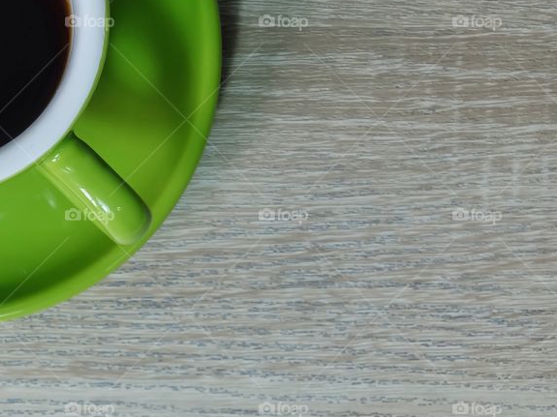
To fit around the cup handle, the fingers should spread 0.011 m.
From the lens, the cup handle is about 0.347 m away.
